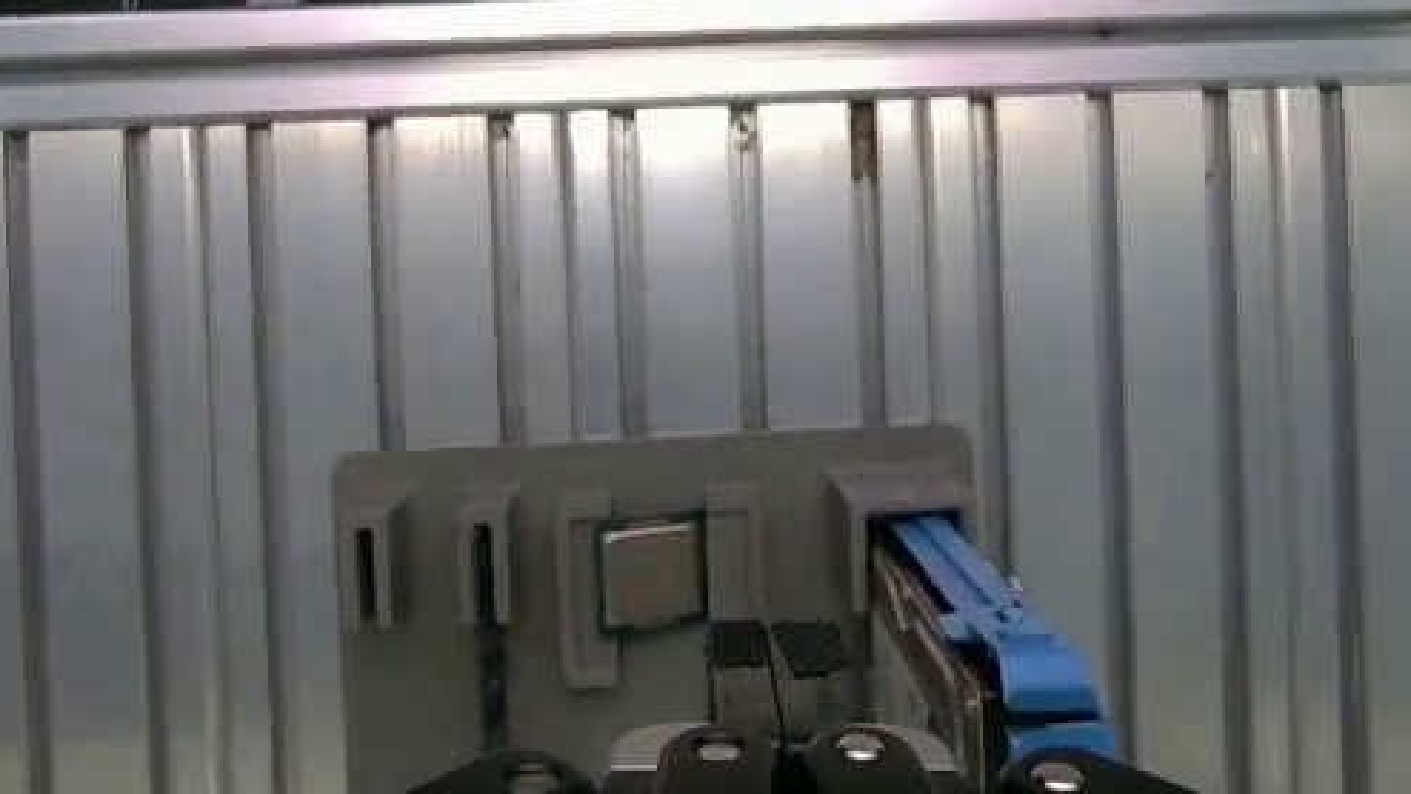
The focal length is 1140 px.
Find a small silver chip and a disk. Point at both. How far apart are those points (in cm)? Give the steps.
Small silver chip: pixel (644, 569), depth ≈ 35.7 cm
Disk: pixel (975, 641), depth ≈ 23.9 cm
Difference across the image ≈ 7.8 cm
Depth difference = 35.7 − 23.9 = 11.8 cm
Distance = √(difference across the image² + depth difference²) = √(7.8² + 11.8²) = 14.1 cm
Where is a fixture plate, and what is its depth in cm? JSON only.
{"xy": [444, 709], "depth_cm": 36.4}
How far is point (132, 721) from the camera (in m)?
0.370
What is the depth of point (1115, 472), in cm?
38.4
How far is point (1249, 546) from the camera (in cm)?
38.1
